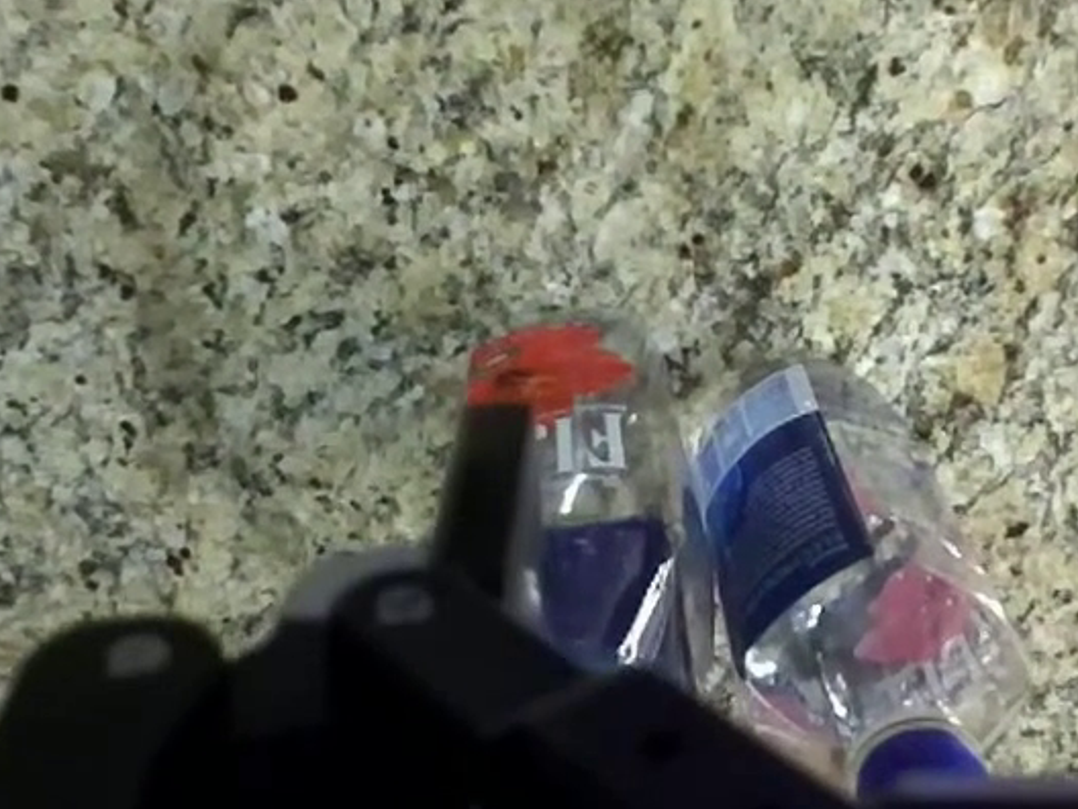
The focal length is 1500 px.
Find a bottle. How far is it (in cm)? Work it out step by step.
Position in the image: (876, 654)
Opposite edges: (729, 644), (956, 531)
Size in pixels = √((956 − 729)² + (644 − 531)²) = 254 px
Real size ≈ 6.4 cm
Distance from the camera = focal length × real size / size in pixels = 1500 × 6.4 / 254 = 37.8 cm
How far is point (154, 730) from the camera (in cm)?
10.2
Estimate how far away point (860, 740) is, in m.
0.338
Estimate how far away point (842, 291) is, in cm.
46.2
